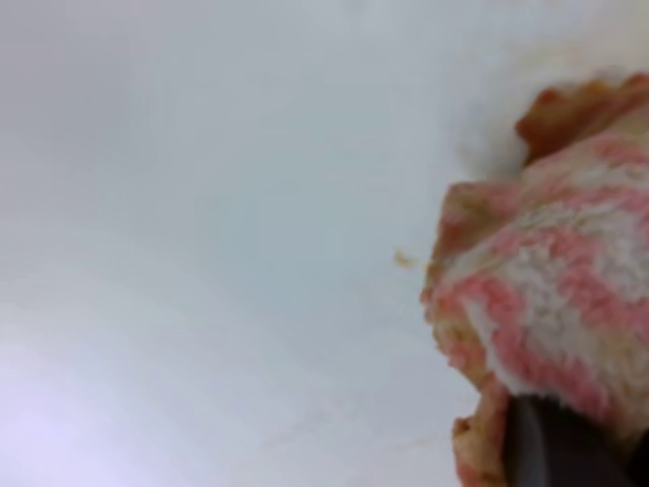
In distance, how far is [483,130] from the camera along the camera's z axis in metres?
0.179

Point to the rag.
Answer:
[548,304]

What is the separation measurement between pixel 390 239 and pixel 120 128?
0.090 meters

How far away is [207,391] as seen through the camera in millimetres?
200

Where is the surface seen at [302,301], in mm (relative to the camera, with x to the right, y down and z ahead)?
(-3, 13, 192)

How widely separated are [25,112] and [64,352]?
78 millimetres

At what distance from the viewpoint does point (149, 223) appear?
7.67 inches

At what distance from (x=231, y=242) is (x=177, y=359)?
43 millimetres

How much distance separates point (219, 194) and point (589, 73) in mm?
112

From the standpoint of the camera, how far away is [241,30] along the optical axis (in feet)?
0.599

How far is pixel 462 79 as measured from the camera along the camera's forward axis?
17.7cm

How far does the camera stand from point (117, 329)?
0.202 metres

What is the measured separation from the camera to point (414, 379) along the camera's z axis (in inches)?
7.52

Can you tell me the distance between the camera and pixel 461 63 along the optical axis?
0.177 metres

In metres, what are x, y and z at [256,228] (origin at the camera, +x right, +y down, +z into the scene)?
(-0.018, -0.010, 0.190)
